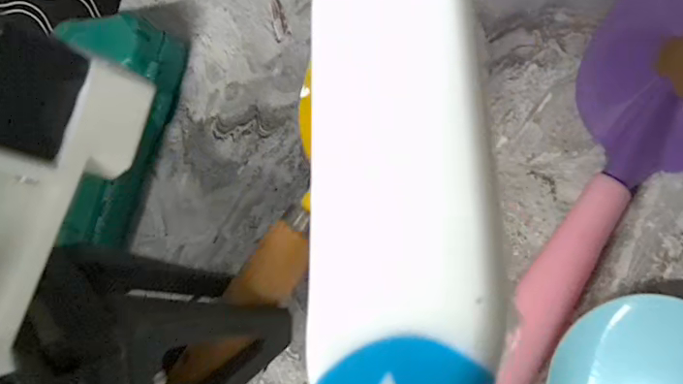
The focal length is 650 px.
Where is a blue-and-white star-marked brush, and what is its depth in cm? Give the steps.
Position in the image: (407, 294)
Edge pixels: (307, 370), (493, 375)
Size in the image = √((493 - 307)² + (375 - 370)²) = 186 px
Real size ≈ 2.9 cm
Depth = focal length × real size / size in the image = 650 × 2.9 / 186 = 10.1 cm
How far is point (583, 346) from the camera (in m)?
0.243
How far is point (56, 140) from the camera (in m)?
0.182
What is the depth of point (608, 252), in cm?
26.4
